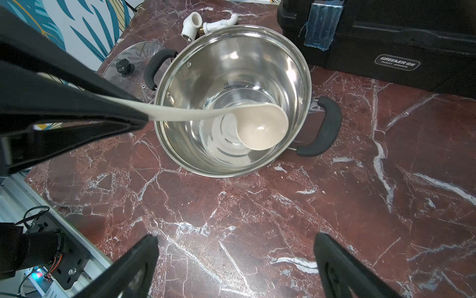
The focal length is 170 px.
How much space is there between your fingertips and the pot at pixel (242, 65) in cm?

32.4

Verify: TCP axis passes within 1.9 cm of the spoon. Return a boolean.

false

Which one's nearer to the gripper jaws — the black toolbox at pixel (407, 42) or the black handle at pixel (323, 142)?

black handle

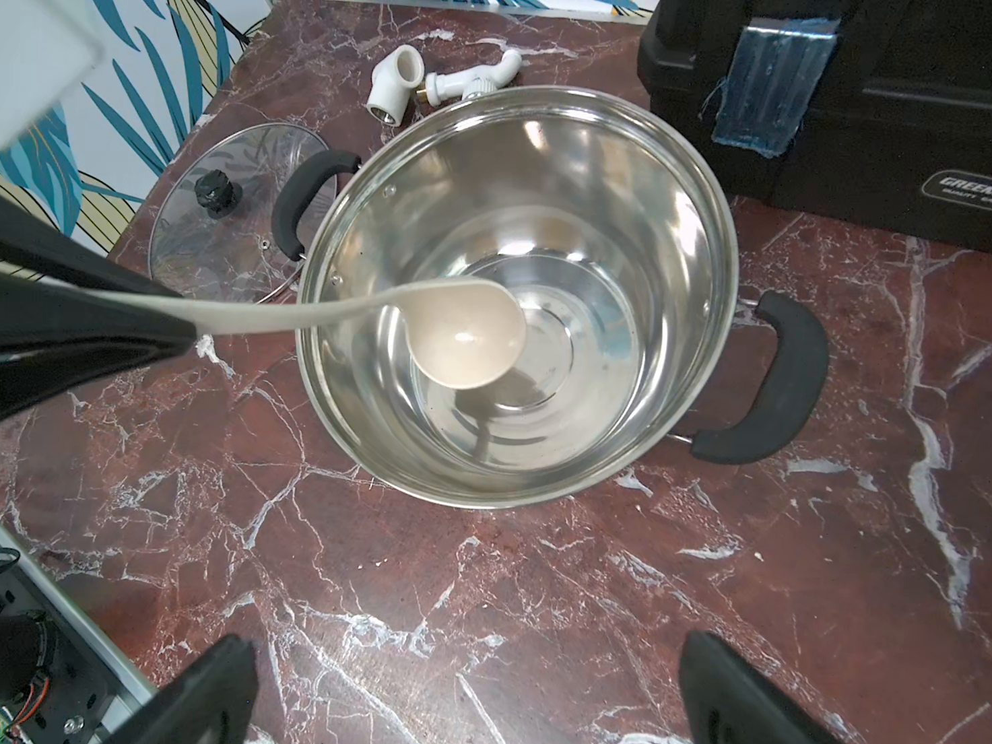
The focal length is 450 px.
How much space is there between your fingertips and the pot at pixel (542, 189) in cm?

31.5

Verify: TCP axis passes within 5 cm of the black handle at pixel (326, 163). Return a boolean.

false

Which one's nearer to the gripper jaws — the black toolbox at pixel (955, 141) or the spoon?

spoon

